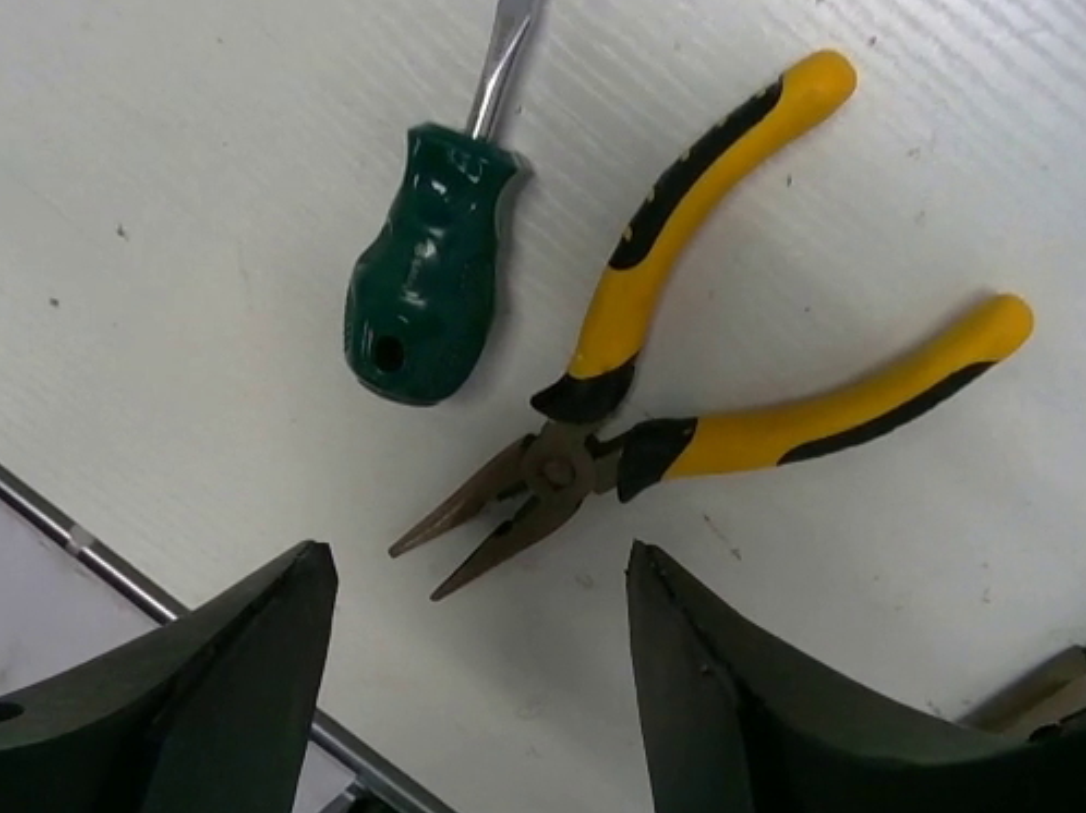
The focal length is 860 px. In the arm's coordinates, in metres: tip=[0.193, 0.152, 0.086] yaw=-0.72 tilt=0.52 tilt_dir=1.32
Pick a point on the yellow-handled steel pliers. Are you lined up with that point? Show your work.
Yellow-handled steel pliers: at (561, 465)
Where the gripper would land: (558, 427)
Error right in the image ≈ 0.002 m
Error up in the image ≈ -0.009 m
Image right, in the arm's axes = (cos(yaw), sin(yaw)) = (cos(-0.72), sin(-0.72)) = (0.752, -0.659)
Image up, in the arm's axes = (-sin(yaw), cos(yaw)) = (0.659, 0.752)
Move = error right × image right + error up × image up = 0.002 × (0.752, -0.659) + (-0.009) × (0.659, 0.752) = (-0.004, -0.008) m
Goal = tip + move = (0.193, 0.152) + (-0.004, -0.008) = (0.189, 0.144) m
Length of the move = √((-0.004)² + (-0.008)²) = 0.009 m
Lined up (within 0.02 m)? 0.009 < 0.02, so yes
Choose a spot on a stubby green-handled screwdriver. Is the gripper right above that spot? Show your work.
Stubby green-handled screwdriver: at (419, 306)
Where the gripper would land: (558, 427)
Error right in the image ≈ -0.026 m
Error up in the image ≈ 0.033 m
Image right, in the arm's axes = (cos(yaw), sin(yaw)) = (cos(-0.72), sin(-0.72)) = (0.752, -0.659)
Image up, in the arm's axes = (-sin(yaw), cos(yaw)) = (0.659, 0.752)
Move = error right × image right + error up × image up = -0.026 × (0.752, -0.659) + 0.033 × (0.659, 0.752) = (0.002, 0.042) m
Goal = tip + move = (0.193, 0.152) + (0.002, 0.042) = (0.195, 0.194) m
Length of the move = √(0.002² + 0.042²) = 0.042 m
Lined up (within 0.02 m)? 0.042 ≥ 0.02, so no
